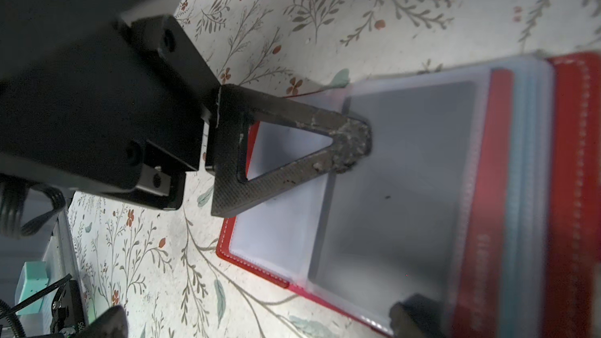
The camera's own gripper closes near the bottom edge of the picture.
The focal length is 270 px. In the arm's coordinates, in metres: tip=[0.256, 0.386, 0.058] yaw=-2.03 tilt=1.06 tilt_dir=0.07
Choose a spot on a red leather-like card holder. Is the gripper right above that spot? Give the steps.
Red leather-like card holder: at (575, 181)
Spot straight below the gripper: (330, 315)
Offset right in the picture ~ 0.090 m
Offset up in the picture ~ 0.040 m
Picture right, in the arm's axes = (cos(yaw), sin(yaw)) = (cos(-2.03), sin(-2.03)) = (-0.443, -0.896)
Picture up, in the arm's axes = (-sin(yaw), cos(yaw)) = (0.896, -0.443)
Move = offset right * picture right + offset up * picture up = 0.090 * (-0.443, -0.896) + 0.040 * (0.896, -0.443) = (-0.004, -0.098) m
Goal = tip + move = (0.256, 0.386) + (-0.004, -0.098) = (0.252, 0.288) m
Length of the move = sqrt((-0.004)**2 + (-0.098)**2) = 0.098 m
Lined up (within 0.02 m)? 0.098 >= 0.02, so no
